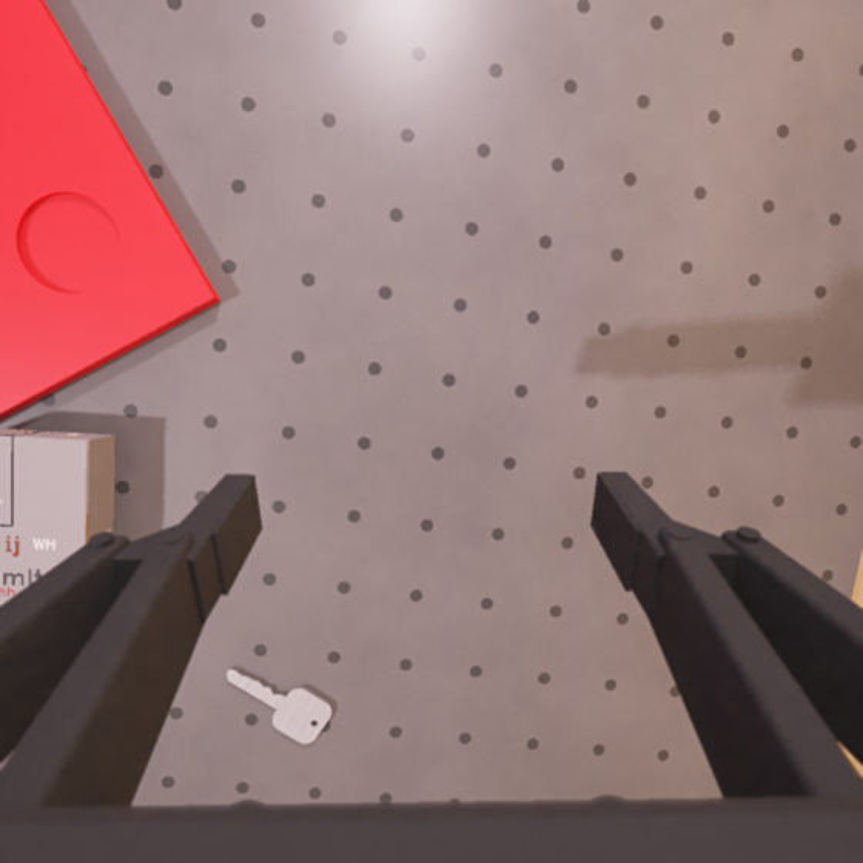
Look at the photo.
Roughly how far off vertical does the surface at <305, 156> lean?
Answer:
90°.
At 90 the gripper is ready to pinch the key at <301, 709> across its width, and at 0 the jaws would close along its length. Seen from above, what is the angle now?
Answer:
35°.
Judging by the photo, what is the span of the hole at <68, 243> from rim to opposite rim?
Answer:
0.047 metres.
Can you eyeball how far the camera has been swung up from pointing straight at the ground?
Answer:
7°.
